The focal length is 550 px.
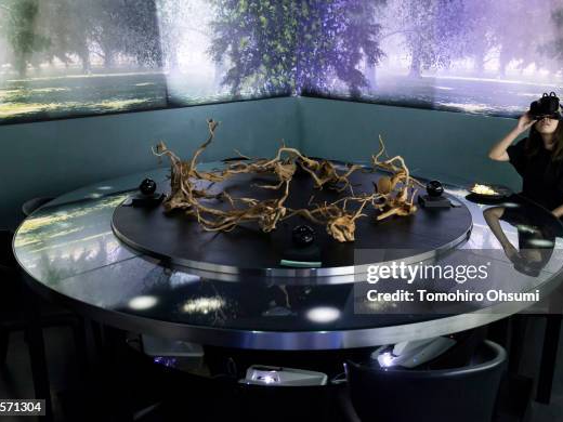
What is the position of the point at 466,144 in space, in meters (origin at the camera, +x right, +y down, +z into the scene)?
(1.34, -0.48, 3.93)

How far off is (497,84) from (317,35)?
1708 millimetres

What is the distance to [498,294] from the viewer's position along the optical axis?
4.94 ft

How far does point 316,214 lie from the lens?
7.02 feet

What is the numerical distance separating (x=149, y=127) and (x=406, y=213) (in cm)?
250

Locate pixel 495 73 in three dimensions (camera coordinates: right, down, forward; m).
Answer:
(1.48, -0.96, 3.74)

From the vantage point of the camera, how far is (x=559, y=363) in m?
2.58

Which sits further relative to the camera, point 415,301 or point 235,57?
point 235,57

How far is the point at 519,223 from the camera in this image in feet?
7.01

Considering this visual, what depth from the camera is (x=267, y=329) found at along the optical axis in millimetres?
1325

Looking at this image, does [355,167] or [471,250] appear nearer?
[471,250]

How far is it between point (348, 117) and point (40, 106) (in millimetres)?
2413

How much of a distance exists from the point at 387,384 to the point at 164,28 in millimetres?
3406

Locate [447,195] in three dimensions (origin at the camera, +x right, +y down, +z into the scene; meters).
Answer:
(0.77, -0.07, 2.50)

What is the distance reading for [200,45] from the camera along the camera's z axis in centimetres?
431

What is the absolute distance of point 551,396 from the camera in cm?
232

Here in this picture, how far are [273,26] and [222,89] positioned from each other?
74 centimetres

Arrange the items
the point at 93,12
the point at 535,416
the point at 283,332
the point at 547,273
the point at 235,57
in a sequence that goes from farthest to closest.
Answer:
the point at 235,57, the point at 93,12, the point at 535,416, the point at 547,273, the point at 283,332

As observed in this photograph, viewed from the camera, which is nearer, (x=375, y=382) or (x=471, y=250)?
(x=375, y=382)

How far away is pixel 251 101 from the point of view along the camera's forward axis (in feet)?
15.4

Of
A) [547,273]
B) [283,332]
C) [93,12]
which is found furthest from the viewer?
[93,12]

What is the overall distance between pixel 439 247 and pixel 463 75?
8.35ft

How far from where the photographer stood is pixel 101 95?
149 inches
